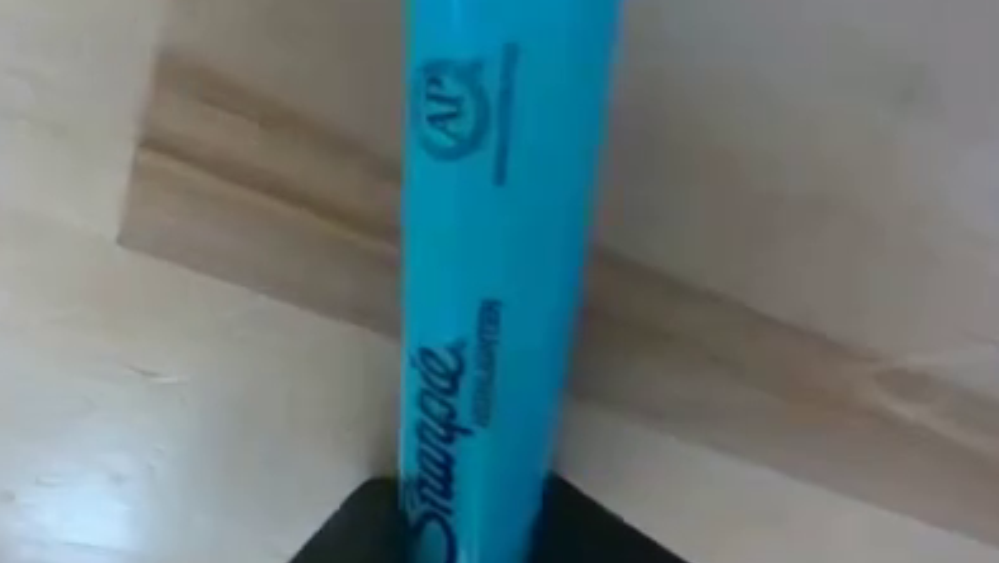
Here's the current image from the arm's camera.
Question: As viewed from the wrist camera, by how much is the light blue marker at pixel (495, 282) above or below the gripper's line? I need it in inches. Number only. Positive means up.
Answer: +1.4

